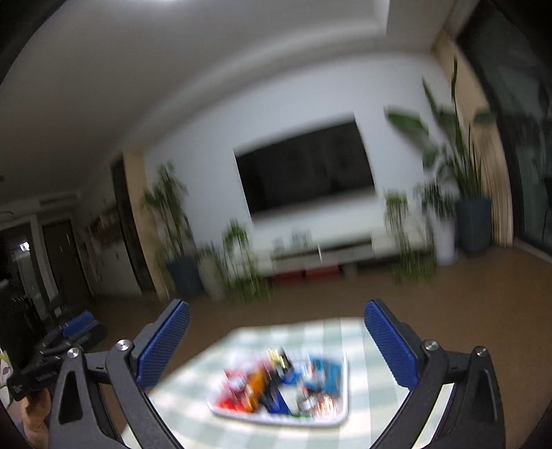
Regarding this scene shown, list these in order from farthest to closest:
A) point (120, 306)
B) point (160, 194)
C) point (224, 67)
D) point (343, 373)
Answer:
point (120, 306), point (160, 194), point (224, 67), point (343, 373)

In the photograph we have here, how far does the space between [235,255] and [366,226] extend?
1.416 m

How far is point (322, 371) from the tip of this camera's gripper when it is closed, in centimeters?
29.0

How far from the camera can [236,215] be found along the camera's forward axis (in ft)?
7.985

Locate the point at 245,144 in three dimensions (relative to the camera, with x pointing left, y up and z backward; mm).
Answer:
(368, 1089, -2222)

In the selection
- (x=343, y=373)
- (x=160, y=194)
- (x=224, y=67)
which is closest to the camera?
(x=343, y=373)

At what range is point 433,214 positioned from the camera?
1506mm

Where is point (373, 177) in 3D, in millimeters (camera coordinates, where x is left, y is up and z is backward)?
(-960, 622, -1890)

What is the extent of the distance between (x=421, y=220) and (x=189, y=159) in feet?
9.161

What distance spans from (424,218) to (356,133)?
1.067m

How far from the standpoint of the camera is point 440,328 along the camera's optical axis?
85.5cm

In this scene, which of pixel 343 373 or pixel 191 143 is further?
pixel 191 143

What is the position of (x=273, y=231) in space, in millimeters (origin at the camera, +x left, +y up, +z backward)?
(50, 88, -2356)

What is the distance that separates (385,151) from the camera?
1790mm

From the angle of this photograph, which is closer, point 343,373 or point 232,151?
point 343,373

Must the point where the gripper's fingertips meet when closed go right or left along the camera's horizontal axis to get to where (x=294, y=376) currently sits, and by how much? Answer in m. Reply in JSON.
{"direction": "right", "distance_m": 0.033}

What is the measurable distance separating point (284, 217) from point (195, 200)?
47.58 inches

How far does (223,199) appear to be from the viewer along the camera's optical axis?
243.8 centimetres

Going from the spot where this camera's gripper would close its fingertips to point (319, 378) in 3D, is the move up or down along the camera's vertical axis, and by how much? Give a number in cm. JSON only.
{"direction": "down", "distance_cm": 21.0}

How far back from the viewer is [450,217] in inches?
56.28

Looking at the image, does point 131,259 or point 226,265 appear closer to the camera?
point 226,265

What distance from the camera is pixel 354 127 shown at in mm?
1817

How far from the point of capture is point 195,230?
2.627 meters

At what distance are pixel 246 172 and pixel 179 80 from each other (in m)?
1.447

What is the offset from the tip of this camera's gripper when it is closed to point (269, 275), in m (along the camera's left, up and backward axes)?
(0.083, -0.330, -2.032)

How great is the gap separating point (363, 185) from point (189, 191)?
2126mm

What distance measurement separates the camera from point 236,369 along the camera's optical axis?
1.318 feet
